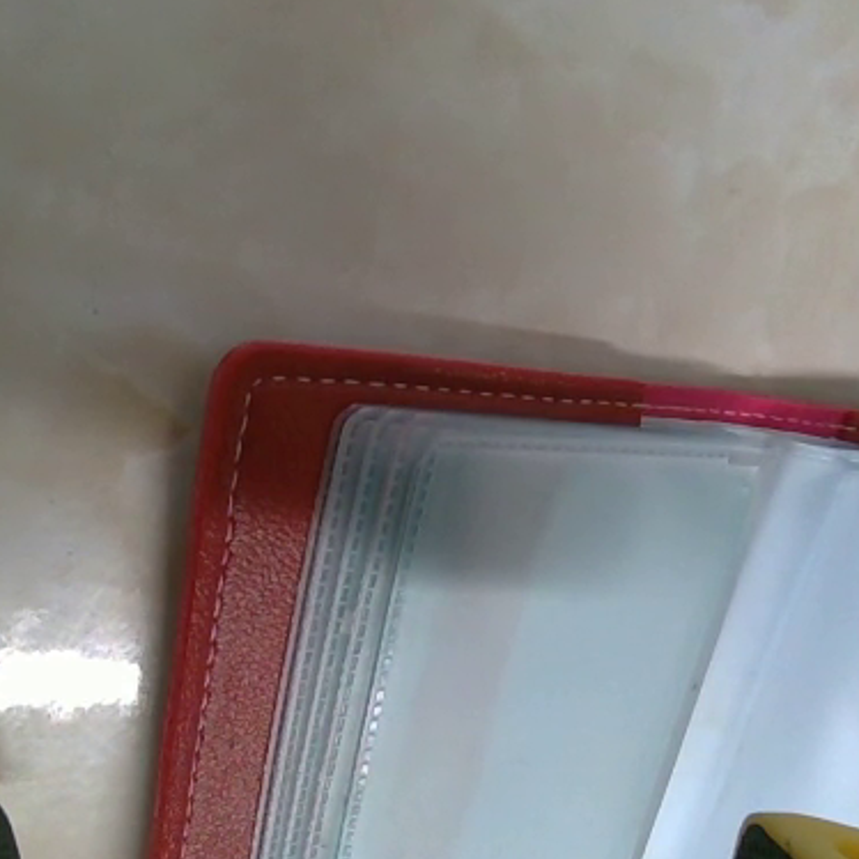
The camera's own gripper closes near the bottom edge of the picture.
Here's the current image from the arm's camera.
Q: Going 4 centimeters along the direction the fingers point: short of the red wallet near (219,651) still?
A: Nope
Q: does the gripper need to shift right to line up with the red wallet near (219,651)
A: Nope
